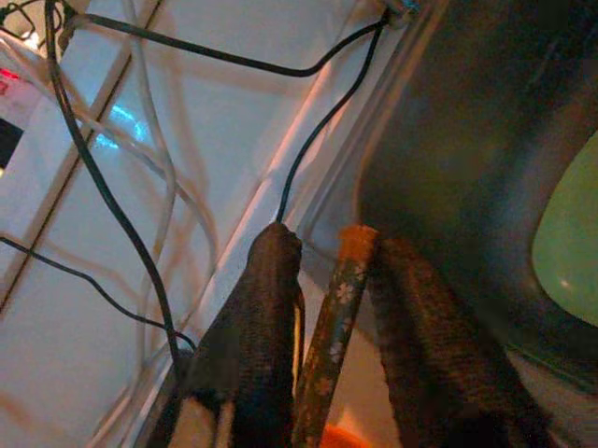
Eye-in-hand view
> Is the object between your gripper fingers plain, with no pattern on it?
No, it's patterned.
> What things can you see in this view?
Cables, white tiles, a patterned handle, gripper fingers, a dark basin, and a rounded green object.
> So how far away from us is the surface at x=285, y=141 in this picture?
Around 38.5 cm
> Depth to the patterned utensil handle at pixel x=334, y=346, please.
Around 8.9 cm
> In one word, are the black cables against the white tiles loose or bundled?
Loose
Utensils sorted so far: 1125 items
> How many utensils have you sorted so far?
I have sorted 1125 items so far.
